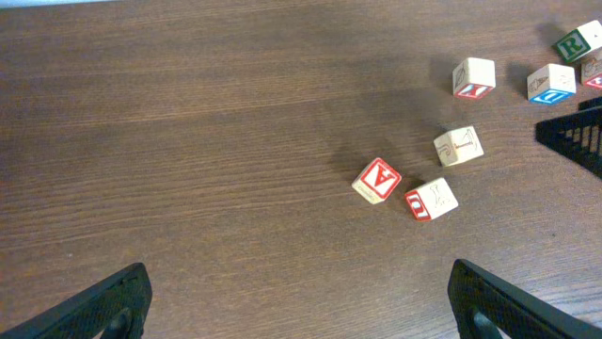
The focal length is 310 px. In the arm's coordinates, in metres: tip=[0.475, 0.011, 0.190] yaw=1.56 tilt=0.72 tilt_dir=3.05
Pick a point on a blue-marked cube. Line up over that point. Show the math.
Blue-marked cube: at (550, 83)
Where the gripper would land: (284, 261)
Offset right in the picture ≈ 0.279 m
Offset up in the picture ≈ 0.186 m
Picture right, in the arm's axes = (cos(yaw), sin(yaw)) = (cos(1.56), sin(1.56)) = (0.011, 1.000)
Picture up, in the arm's axes = (-sin(yaw), cos(yaw)) = (-1.000, 0.011)
Move = offset right × picture right + offset up × picture up = 0.279 × (0.011, 1.000) + 0.186 × (-1.000, 0.011) = (-0.183, 0.281) m
New position = tip + move = (0.475, 0.011) + (-0.183, 0.281) = (0.292, 0.292) m
Distance to move = √((-0.183)² + 0.281²) = 0.335 m
Lined up already (within 0.02 m)? 0.335 ≥ 0.02, so no
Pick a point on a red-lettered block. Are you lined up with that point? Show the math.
Red-lettered block: at (374, 184)
Where the gripper would land: (284, 261)
Offset right in the picture ≈ 0.079 m
Offset up in the picture ≈ 0.070 m
Picture right, in the arm's axes = (cos(yaw), sin(yaw)) = (cos(1.56), sin(1.56)) = (0.011, 1.000)
Picture up, in the arm's axes = (-sin(yaw), cos(yaw)) = (-1.000, 0.011)
Move = offset right × picture right + offset up × picture up = 0.079 × (0.011, 1.000) + 0.070 × (-1.000, 0.011) = (-0.069, 0.080) m
New position = tip + move = (0.475, 0.011) + (-0.069, 0.080) = (0.406, 0.091) m
Distance to move = √((-0.069)² + 0.080²) = 0.106 m
Lined up (within 0.02 m)? 0.106 ≥ 0.02, so no
